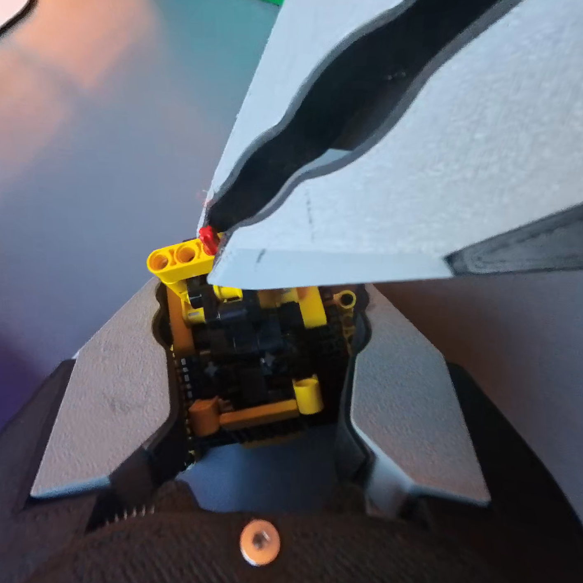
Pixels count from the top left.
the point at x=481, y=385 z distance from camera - 6 inches
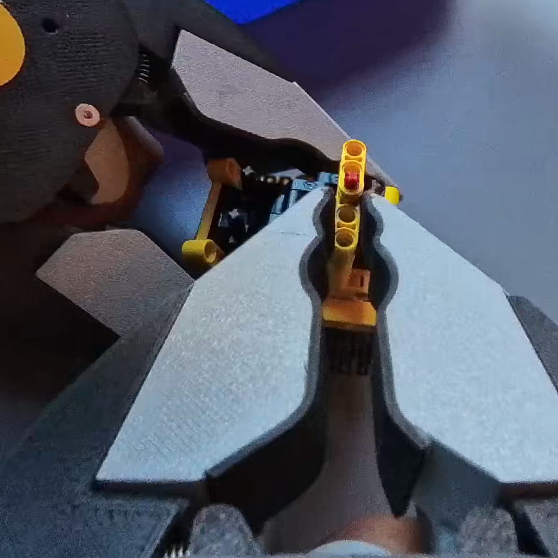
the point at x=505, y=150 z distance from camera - 10 inches
